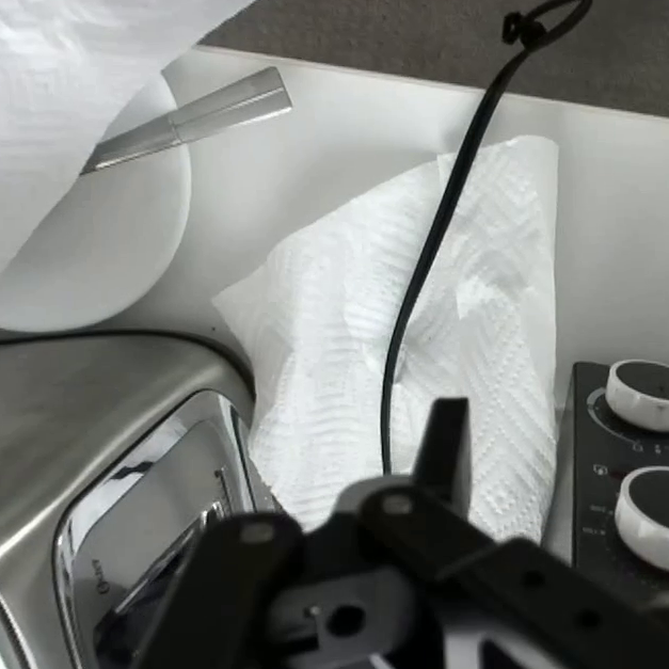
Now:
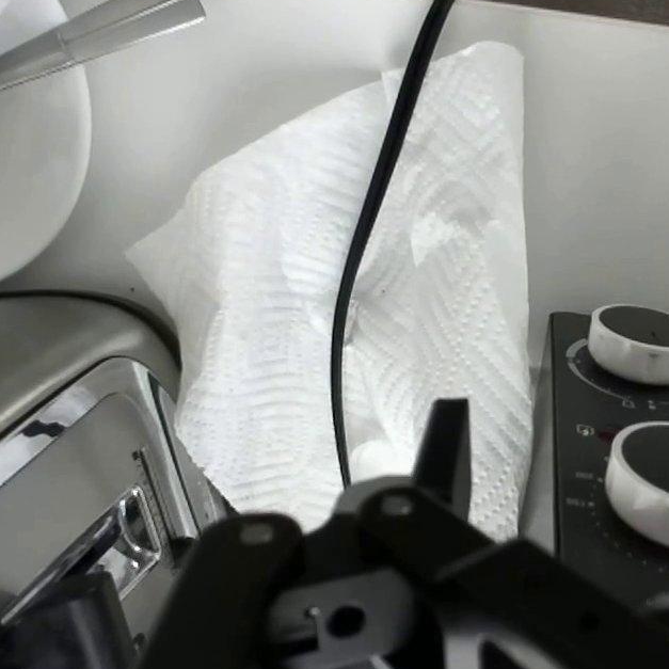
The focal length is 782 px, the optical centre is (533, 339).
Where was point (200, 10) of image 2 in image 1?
[288, 102]
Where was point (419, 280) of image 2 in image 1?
[462, 331]
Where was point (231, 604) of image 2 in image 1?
on the gripper
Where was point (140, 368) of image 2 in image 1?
[223, 400]
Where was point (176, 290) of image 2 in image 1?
[253, 333]
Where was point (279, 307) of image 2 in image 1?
[339, 350]
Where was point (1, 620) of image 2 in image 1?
[116, 609]
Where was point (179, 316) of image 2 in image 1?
[255, 355]
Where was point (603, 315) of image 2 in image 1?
[619, 369]
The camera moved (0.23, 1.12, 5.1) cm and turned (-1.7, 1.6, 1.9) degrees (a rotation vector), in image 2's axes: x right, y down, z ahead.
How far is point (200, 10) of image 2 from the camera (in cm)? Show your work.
In image 1: (288, 102)
Lens distortion: small
Corrected for the turn = (288, 102) rotated by (1.7, -1.6, -1.9) degrees = (253, 83)
Disparity in y = 83 − 10 = 73 px
Pixels from centre = 83 − 339 = -256 px
Depth = (focal length × move down − pixels from centre × move ahead) ÷ disparity = (782 × 1.12 − (-256) × 5.1) ÷ 73 = (875.84 − (-1305.6)) ÷ 73 = 2181.44 ÷ 73 = 29.9 cm
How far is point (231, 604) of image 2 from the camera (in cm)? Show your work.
In image 1: it moves with the camera, so can't triangulate
Depth ≈ 9.4 cm
